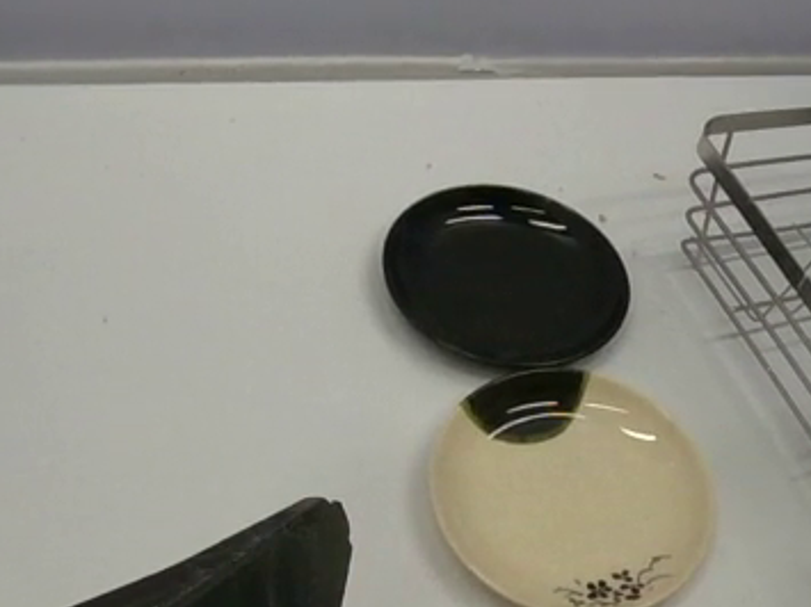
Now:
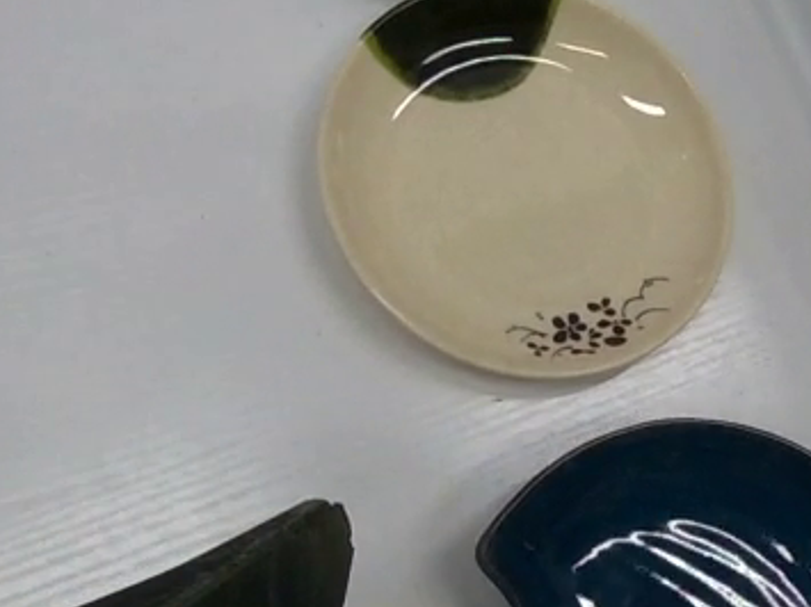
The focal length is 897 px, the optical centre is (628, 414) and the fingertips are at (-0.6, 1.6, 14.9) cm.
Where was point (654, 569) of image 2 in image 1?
out of view
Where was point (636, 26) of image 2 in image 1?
[640, 393]
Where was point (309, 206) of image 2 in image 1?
[419, 508]
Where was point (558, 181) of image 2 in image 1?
[590, 492]
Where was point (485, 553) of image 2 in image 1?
out of view
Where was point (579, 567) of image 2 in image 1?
out of view
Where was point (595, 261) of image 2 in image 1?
[617, 544]
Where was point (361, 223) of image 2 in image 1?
[454, 518]
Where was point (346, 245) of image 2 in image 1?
[445, 530]
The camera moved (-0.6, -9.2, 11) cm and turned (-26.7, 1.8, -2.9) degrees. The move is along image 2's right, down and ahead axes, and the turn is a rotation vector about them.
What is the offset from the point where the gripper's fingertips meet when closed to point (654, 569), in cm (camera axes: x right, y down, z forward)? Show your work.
In image 1: out of view, so can't triangulate
Estimated depth ≈ 30.2 cm
Right of the camera = (x − centre x) × depth / focal length = (654 − 628) × 30.2 / 897 = 0.9 cm
Down from the camera = (y − centre y) × depth / focal length = (569 − 414) × 30.2 / 897 = 5.2 cm
Offset = (right, down, depth) − fingertips = (0.9, 5.2, 30.2) − (-0.6, 1.6, 14.9) = (1.5, 3.6, 15.3) cm
Between the fingers? no
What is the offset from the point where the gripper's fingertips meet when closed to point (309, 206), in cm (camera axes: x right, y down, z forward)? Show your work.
In image 1: (419, 508)
Lens distortion: small
With the camera's turn undone = (419, 508) rotated by (26.7, -1.8, 2.9) degrees = (380, 61)
Disparity in y = 61 − 206 = -145 px
Pixels from centre = 61 − 414 = -353 px
Depth = (focal length × move down − pixels from centre × move ahead) / disparity = (897 × (-9.2) − (-353) × 11) / (-145) = (-8252.4 − (-3883)) / (-145) = -4369.4 / (-145) = 30.1 cm
Right of the camera = (x − centre x) × depth / focal length = (309 − 628) × 30.1 / 897 = -10.7 cm
Down from the camera = (y − centre y) × depth / focal length = (206 − 414) × 30.1 / 897 = -7.0 cm
Offset = (right, down, depth) − fingertips = (-10.7, -7.0, 30.1) − (-0.6, 1.6, 14.9) = (-10.1, -8.6, 15.2) cm
Between the fingers? no
